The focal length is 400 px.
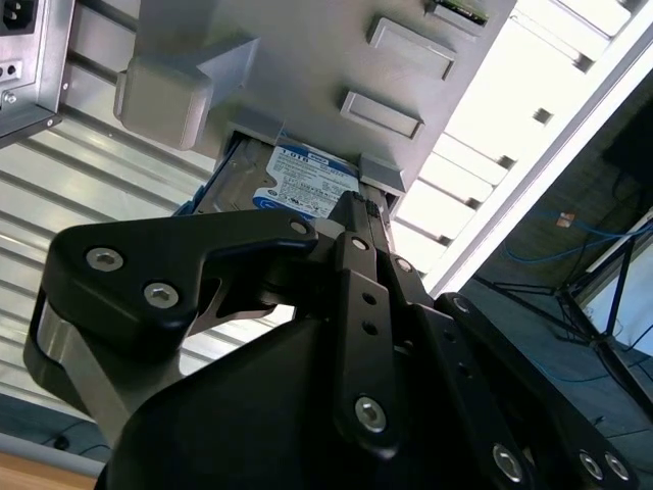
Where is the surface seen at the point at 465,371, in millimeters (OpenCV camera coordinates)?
(29, 27, 83)

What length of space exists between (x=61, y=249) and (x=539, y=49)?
0.300 metres

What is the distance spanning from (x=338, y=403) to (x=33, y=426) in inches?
91.70

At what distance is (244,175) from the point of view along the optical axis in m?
0.215

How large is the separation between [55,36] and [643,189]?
143.5 centimetres

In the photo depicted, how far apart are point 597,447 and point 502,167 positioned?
26.2 cm

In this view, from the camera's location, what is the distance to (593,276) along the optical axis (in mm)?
1193

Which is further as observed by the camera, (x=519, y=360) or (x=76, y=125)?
(x=76, y=125)

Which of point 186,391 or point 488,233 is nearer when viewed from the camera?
point 186,391

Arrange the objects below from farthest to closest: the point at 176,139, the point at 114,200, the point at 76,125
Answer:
the point at 114,200 > the point at 76,125 > the point at 176,139

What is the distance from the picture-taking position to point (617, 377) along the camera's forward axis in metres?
0.980

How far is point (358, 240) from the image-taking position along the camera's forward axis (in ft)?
0.409

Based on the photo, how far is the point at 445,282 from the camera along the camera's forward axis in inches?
14.53

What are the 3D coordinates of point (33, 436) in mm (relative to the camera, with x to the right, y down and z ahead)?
(-1347, 892, 1840)

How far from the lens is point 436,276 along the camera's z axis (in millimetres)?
364

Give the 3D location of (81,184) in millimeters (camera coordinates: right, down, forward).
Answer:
(-200, -48, 328)

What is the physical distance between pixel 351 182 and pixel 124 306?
21.0 centimetres

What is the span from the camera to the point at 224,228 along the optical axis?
0.101m

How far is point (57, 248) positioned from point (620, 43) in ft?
1.098

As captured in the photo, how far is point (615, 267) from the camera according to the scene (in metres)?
1.173

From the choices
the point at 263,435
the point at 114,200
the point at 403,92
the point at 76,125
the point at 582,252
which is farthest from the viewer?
the point at 582,252

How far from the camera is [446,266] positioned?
358 millimetres

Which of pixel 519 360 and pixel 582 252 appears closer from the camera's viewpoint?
pixel 519 360
